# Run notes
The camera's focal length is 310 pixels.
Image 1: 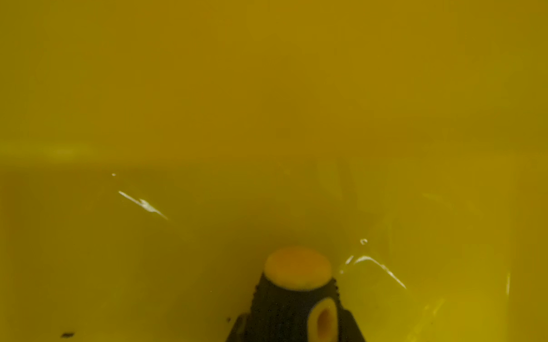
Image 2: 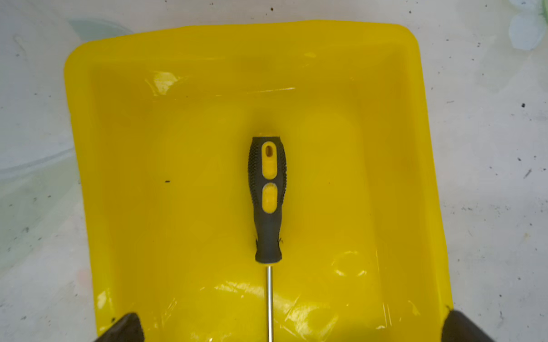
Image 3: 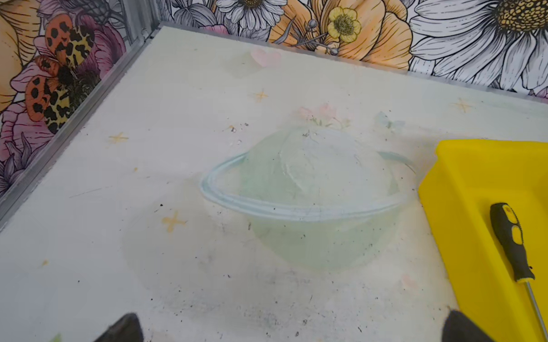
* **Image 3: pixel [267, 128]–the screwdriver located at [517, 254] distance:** 319 mm
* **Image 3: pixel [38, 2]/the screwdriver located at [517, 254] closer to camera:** the screwdriver located at [517, 254]
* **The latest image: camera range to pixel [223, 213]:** 339 mm
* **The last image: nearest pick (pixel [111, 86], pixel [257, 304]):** pixel [257, 304]
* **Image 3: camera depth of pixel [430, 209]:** 336 mm
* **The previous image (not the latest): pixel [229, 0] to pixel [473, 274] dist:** 285 mm
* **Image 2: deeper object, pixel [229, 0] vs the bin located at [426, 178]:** pixel [229, 0]
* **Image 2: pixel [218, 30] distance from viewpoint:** 155 mm
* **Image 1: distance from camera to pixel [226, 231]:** 97 mm
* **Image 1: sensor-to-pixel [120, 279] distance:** 97 mm
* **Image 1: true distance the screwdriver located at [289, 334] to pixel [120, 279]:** 54 mm
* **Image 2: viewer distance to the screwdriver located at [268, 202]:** 204 mm
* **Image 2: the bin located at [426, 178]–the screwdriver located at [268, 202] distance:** 98 mm
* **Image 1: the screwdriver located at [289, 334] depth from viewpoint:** 76 mm
